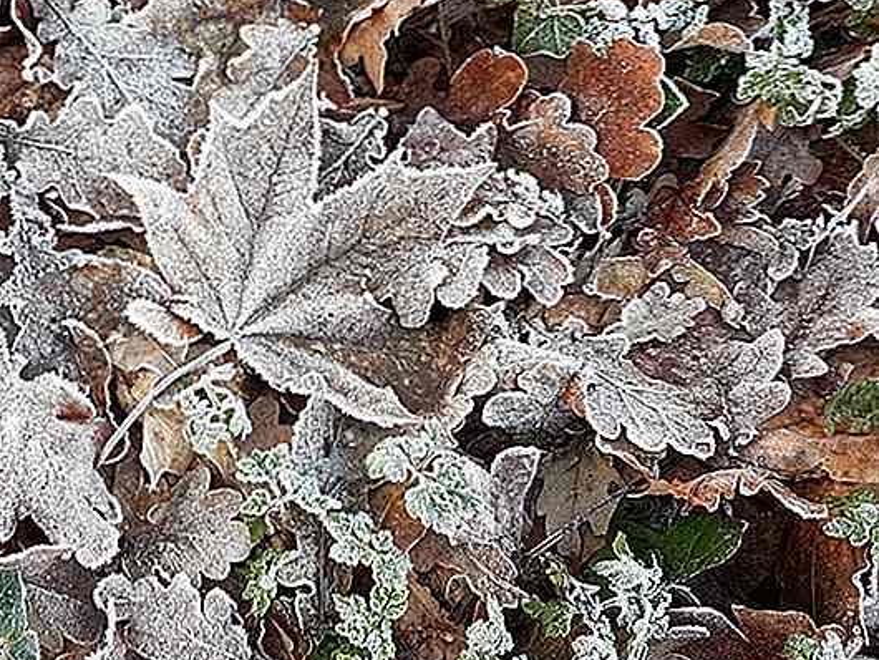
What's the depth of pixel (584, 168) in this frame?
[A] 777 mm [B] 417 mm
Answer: [A] 777 mm
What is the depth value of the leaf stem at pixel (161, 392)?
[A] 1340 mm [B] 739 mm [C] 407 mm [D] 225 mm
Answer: [B] 739 mm
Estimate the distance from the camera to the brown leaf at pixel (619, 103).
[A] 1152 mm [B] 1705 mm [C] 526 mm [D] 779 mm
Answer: [D] 779 mm
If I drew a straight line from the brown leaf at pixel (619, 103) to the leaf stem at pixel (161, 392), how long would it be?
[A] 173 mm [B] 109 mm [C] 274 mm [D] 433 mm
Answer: [A] 173 mm
